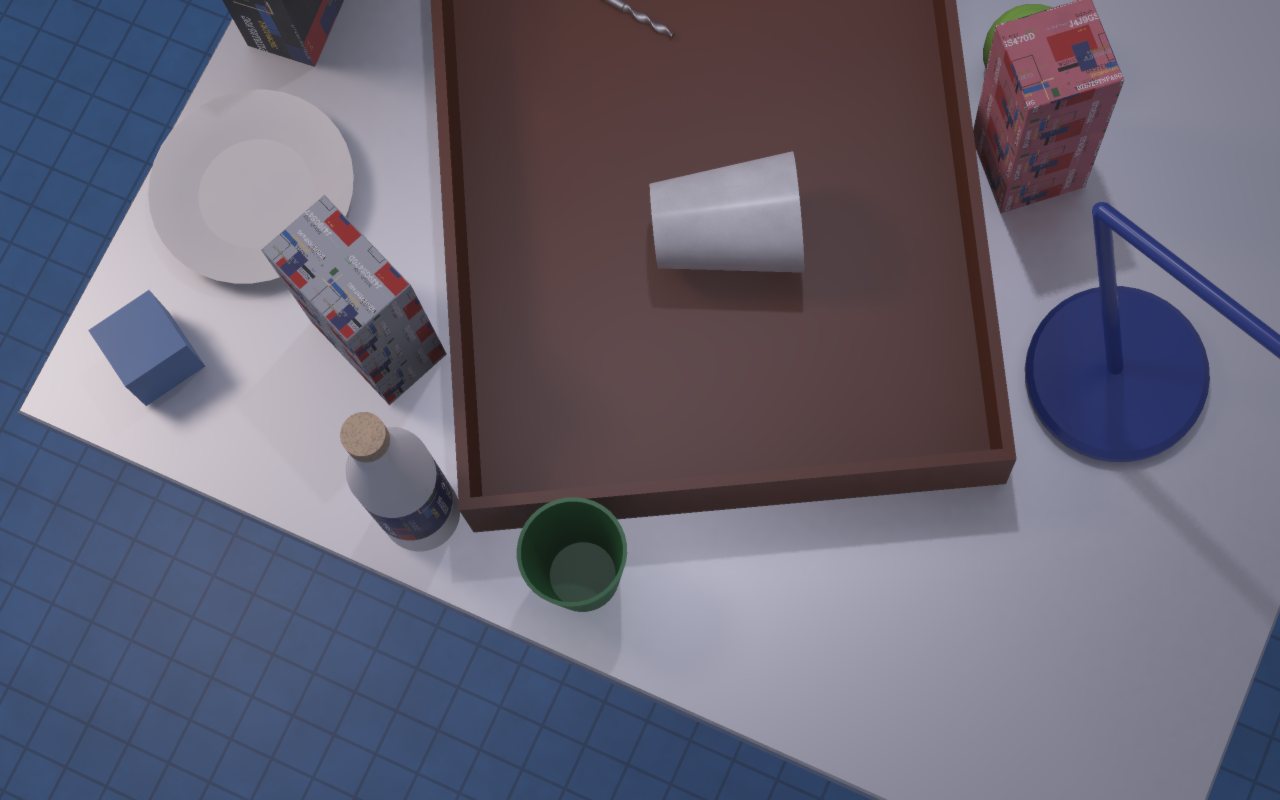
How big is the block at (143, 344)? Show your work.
Physical size ≈ 7.1 cm
Edge pixels: (120, 309), (172, 387)
Size in the image = √((172 - 120)² + (387 - 309)²) = 94 px
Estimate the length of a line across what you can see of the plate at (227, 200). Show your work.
Physical size ≈ 16.2 cm
Edge pixels: (171, 252), (323, 113)
Size in the image = √((323 - 171)² + (252 - 113)²) = 206 px
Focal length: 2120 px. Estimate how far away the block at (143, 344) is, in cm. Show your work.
Depth = focal length × physical size / size in the image = 2120 × 7.1 / 94 = 160.1 cm
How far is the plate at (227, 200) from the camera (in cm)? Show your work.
Depth = focal length × physical size / size in the image = 2120 × 16.2 / 206 = 166.7 cm
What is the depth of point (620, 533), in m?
1.50
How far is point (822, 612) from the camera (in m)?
1.56
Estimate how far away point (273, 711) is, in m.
2.39
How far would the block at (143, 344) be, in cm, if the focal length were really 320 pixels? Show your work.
Depth = focal length × physical size / size in the image = 320 × 7.1 / 94 = 24.2 cm
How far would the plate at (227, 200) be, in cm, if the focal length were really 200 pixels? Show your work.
Depth = focal length × physical size / size in the image = 200 × 16.2 / 206 = 15.7 cm
